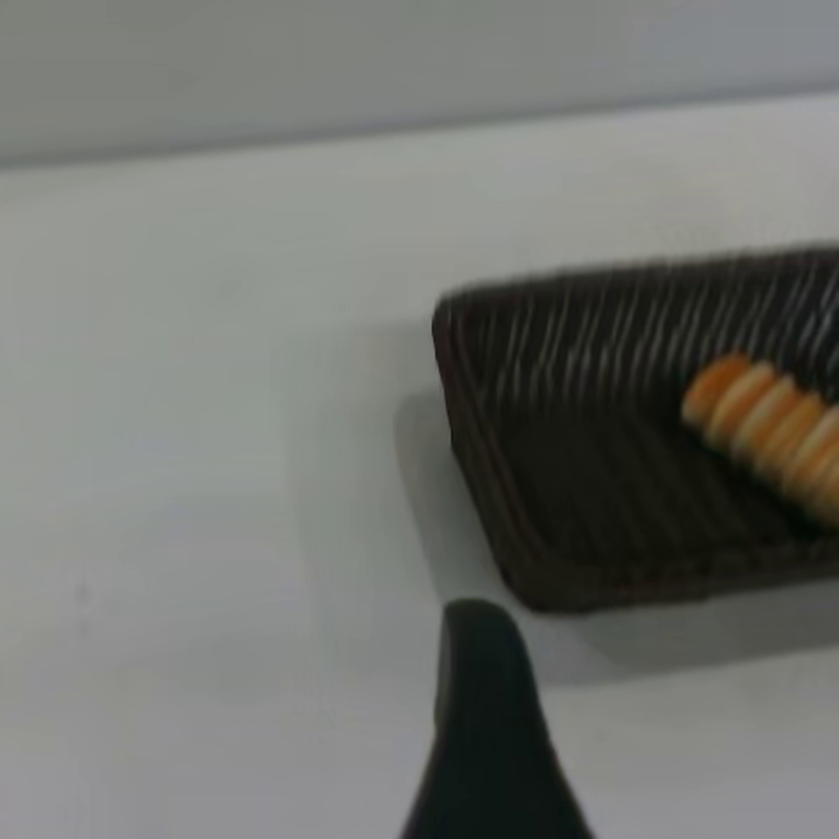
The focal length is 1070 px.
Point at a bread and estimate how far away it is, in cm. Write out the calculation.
Position in the image: (769, 429)
Edge pixels: (751, 474), (808, 390)
Size in the image = √((808 − 751)² + (474 − 390)²) = 102 px
True size ≈ 5.7 cm
Distance from the camera = focal length × true size / size in the image = 1070 × 5.7 / 102 = 59.8 cm
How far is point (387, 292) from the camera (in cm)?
72.9
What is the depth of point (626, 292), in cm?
59.9
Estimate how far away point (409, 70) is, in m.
0.805
